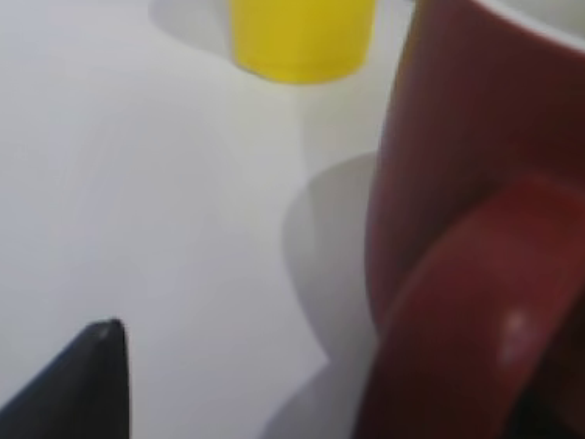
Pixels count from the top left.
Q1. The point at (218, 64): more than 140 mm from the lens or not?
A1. yes

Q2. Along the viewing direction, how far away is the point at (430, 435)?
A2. 8.8 cm

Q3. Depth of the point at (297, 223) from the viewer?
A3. 19.3 cm

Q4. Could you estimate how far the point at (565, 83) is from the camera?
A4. 9.4 cm

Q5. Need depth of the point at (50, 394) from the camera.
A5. 9.3 cm

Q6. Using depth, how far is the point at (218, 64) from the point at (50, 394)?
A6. 18.0 cm

